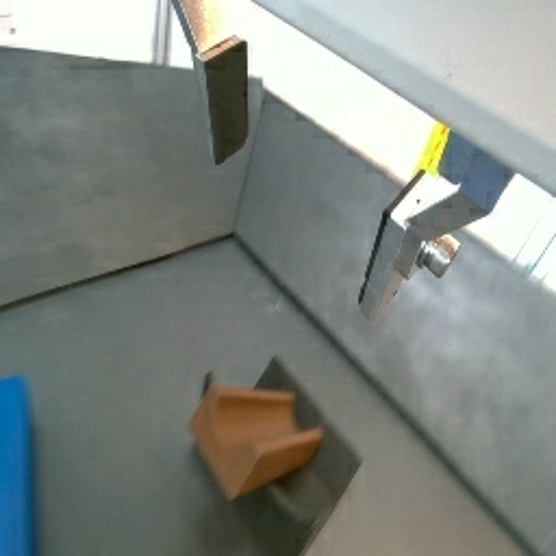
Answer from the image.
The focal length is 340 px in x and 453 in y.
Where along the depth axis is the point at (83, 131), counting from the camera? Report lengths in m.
0.413
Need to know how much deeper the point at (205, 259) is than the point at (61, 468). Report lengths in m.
0.236
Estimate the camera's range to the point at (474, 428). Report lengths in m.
0.391
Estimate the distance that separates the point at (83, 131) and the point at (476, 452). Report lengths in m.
0.546
